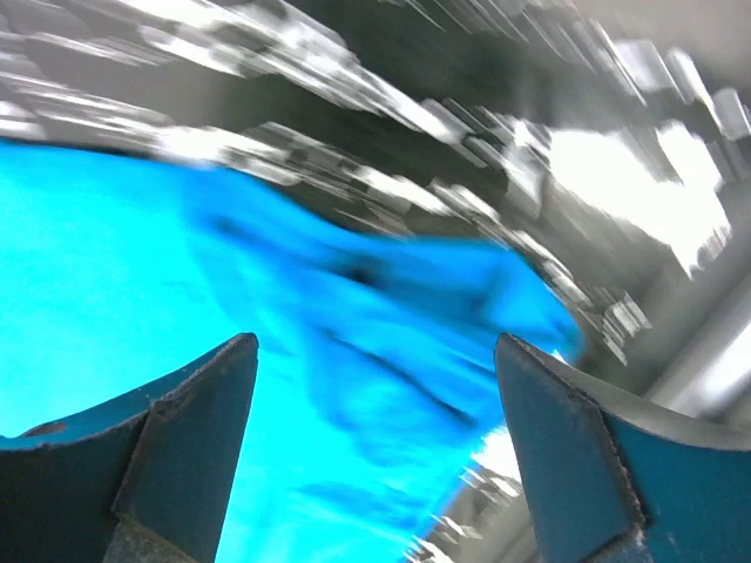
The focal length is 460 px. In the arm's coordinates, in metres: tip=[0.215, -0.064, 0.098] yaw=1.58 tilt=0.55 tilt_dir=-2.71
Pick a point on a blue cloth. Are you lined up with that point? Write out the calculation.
Blue cloth: pixel (139, 263)
Spot straight below the gripper: (422, 259)
Offset right in the picture ≈ -0.169 m
Offset up in the picture ≈ -0.012 m
Picture right, in the arm's axes = (cos(yaw), sin(yaw)) = (cos(1.58), sin(1.58)) = (-0.009, 1.000)
Picture up, in the arm's axes = (-sin(yaw), cos(yaw)) = (-1.000, -0.009)
Move = offset right × picture right + offset up × picture up = -0.169 × (-0.009, 1.000) + (-0.012) × (-1.000, -0.009) = (0.014, -0.169) m
Goal = tip + move = (0.215, -0.064) + (0.014, -0.169) = (0.229, -0.233) m
Length of the move = √(0.014² + (-0.169)²) = 0.170 m
Lined up (within 0.02 m)? 0.170 ≥ 0.02, so no
